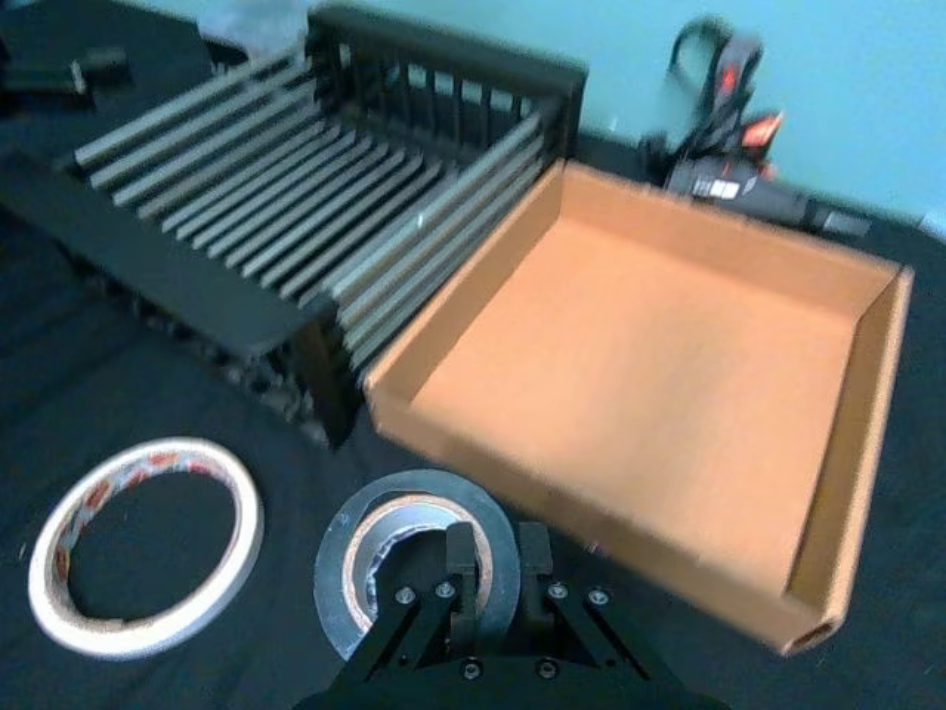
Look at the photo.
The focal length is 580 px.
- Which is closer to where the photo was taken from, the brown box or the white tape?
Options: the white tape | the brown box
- the white tape
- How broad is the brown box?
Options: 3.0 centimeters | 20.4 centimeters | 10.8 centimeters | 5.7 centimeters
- 20.4 centimeters
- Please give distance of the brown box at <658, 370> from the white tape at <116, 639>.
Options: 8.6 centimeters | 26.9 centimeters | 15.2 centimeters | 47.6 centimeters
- 26.9 centimeters
